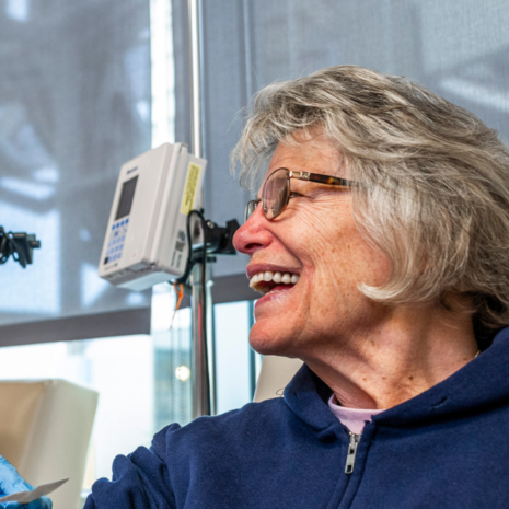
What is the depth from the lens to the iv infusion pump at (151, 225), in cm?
170.2
